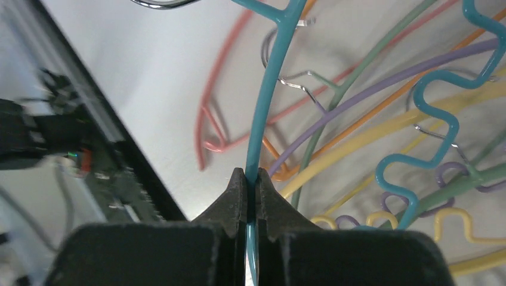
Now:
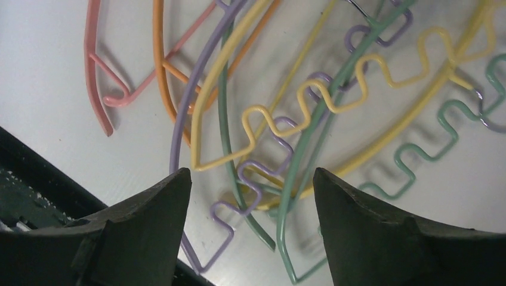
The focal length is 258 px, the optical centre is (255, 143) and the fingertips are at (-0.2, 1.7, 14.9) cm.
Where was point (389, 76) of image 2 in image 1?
[471, 231]
